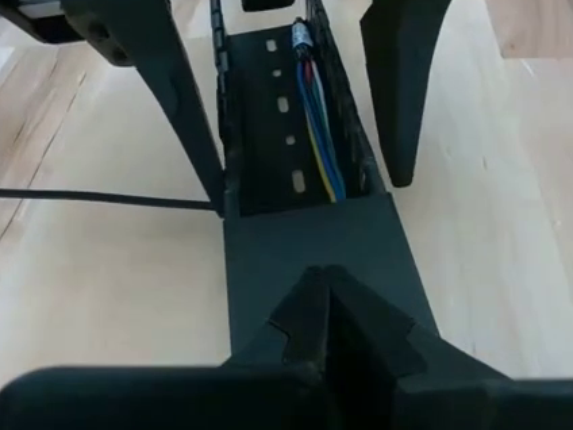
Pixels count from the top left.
| camera distance difference the spot at [196, 38] vs the spot at [564, 227] (cm) | 11 |
| nearer the camera, the spot at [539, 318] or the spot at [68, 314] | spot at [539, 318] |
| depth of the spot at [502, 315] (cm) | 17 |
| range the spot at [564, 227] to the spot at [203, 246] (cm) | 16 |
| camera range gap the spot at [203, 246] over the spot at [531, 310] (cm) | 4 |
| the spot at [531, 310] distance from the spot at [68, 314] (cm) | 19 |
